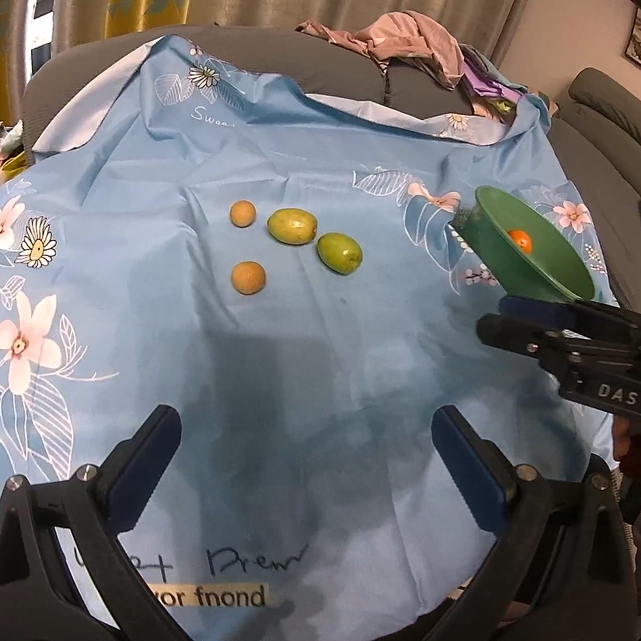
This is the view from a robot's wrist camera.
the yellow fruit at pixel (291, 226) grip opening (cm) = 4.5
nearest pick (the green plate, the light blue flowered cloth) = light blue flowered cloth
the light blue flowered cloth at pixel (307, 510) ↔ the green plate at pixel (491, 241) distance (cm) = 29.0
